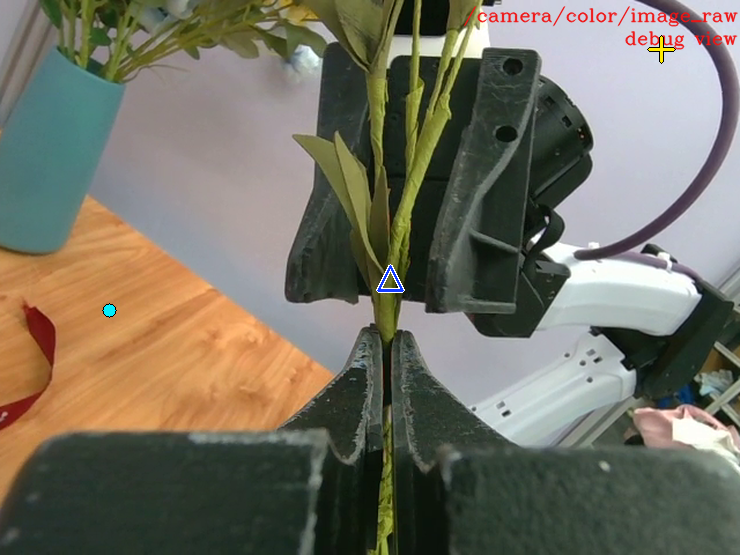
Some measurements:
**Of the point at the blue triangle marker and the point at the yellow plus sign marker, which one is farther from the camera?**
Seen from the camera, of the point at the yellow plus sign marker and the point at the blue triangle marker the further one is the point at the yellow plus sign marker.

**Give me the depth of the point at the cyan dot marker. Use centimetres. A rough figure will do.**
Measured from the camera, the point at the cyan dot marker is 58 cm away.

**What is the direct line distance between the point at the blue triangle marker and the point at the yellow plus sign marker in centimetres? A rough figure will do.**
Straight-line distance, the point at the blue triangle marker to the point at the yellow plus sign marker: 69 cm.

